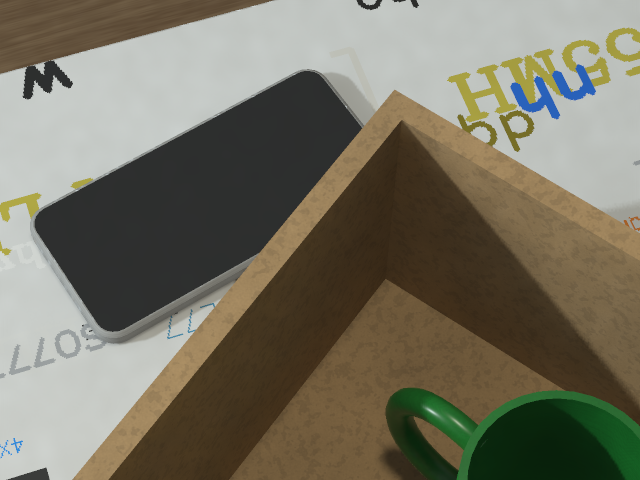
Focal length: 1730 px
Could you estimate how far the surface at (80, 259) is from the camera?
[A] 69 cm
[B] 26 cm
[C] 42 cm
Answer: A
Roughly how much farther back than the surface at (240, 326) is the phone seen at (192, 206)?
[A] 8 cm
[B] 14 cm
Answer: B
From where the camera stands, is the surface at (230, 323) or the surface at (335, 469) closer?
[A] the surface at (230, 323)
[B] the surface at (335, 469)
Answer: A
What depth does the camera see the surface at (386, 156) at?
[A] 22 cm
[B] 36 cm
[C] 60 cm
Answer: C
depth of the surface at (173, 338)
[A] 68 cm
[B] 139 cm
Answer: A
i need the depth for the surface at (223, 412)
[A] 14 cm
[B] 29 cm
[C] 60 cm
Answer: C
